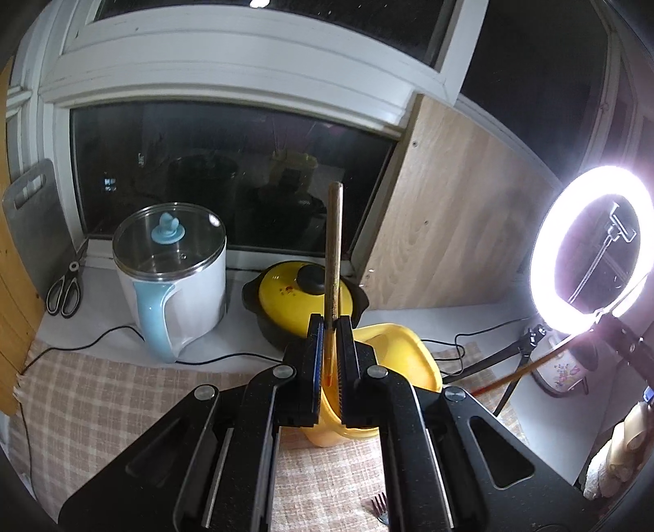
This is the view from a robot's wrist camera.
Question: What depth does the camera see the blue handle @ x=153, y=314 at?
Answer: 22.0 cm.

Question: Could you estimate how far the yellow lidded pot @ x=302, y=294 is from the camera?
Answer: 34.1 cm from the camera.

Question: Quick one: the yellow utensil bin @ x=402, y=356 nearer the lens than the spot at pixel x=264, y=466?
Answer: no

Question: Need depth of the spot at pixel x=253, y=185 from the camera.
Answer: Around 42.1 cm.

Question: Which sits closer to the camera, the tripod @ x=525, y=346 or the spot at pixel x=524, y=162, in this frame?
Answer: The nearer one is the tripod @ x=525, y=346.

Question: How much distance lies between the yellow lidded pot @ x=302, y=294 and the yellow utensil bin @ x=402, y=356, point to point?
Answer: 15.7 cm or so.

